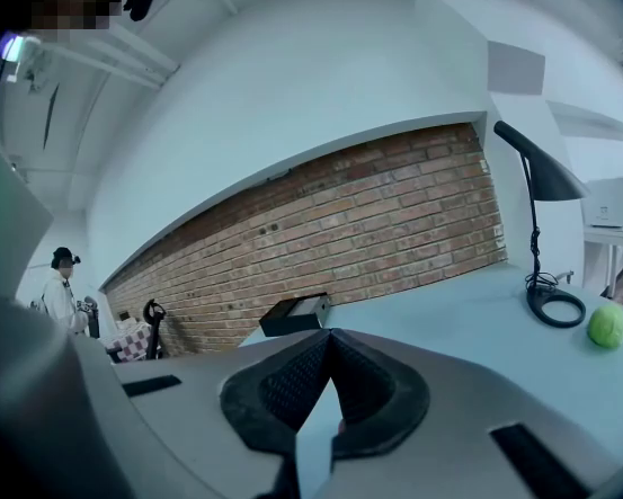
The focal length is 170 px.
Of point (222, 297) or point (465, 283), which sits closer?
point (465, 283)

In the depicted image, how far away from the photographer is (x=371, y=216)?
0.673 m

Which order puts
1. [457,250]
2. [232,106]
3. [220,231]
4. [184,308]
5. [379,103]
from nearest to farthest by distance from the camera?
[379,103]
[457,250]
[232,106]
[220,231]
[184,308]

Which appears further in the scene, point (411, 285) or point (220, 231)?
point (220, 231)

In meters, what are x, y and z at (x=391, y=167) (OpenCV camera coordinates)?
(0.329, -0.346, 0.619)

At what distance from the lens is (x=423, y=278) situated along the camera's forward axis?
0.637 m

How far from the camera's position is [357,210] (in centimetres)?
68.6

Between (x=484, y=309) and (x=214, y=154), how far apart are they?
4.035ft

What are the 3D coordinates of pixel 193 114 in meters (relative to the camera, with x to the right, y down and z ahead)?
(-0.721, -0.781, 0.745)

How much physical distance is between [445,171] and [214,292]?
138.7cm

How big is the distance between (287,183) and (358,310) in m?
0.645

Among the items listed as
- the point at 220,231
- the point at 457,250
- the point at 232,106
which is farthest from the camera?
the point at 220,231

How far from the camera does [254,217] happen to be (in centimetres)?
83.9

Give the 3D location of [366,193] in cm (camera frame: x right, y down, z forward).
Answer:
(22.8, -23.7, 66.6)

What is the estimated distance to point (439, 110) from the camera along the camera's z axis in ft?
1.366

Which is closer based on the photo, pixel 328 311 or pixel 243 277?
pixel 328 311

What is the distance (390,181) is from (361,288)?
1.578ft

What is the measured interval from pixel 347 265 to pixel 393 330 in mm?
342

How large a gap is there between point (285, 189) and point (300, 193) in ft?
0.249

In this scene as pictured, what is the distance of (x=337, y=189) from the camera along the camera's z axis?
0.701 meters

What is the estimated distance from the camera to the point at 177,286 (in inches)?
44.32

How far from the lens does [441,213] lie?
58.1 cm

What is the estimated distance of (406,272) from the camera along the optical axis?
2.153 ft
